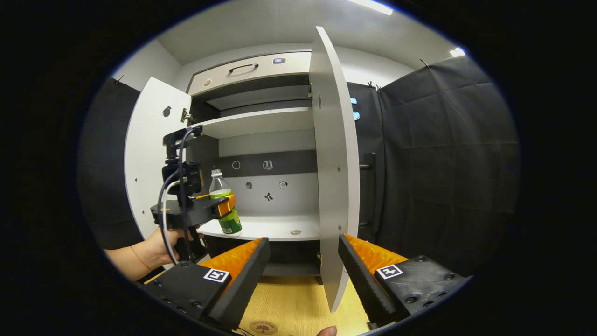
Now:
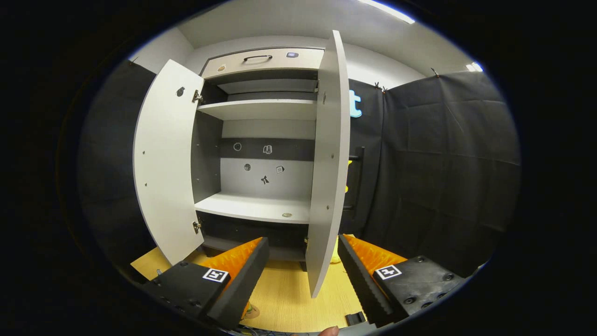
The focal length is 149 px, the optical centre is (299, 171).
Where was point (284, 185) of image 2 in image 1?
[289, 200]
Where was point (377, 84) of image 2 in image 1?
[370, 83]
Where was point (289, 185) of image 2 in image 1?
[295, 200]
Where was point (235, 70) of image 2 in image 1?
[222, 83]
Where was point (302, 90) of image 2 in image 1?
[296, 98]
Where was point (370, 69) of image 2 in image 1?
[360, 69]
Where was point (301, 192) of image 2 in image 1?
[308, 206]
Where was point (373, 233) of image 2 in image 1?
[388, 237]
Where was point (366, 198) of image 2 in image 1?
[376, 203]
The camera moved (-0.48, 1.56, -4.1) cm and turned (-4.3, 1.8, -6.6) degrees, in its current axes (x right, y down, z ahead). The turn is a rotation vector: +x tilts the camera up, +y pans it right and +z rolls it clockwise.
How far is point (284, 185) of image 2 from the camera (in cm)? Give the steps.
Same point in image 1: (289, 200)
Lens distortion: small
With the camera's turn undone = (289, 200) rotated by (4.3, -1.8, 6.6) degrees = (282, 187)
Disparity in x = 282 - 284 = -2 px, too small to triangulate
Depth: about 77.0 cm
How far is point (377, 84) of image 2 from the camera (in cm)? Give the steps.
Same point in image 1: (370, 83)
Lens distortion: too large to triangulate
Depth: about 98.2 cm
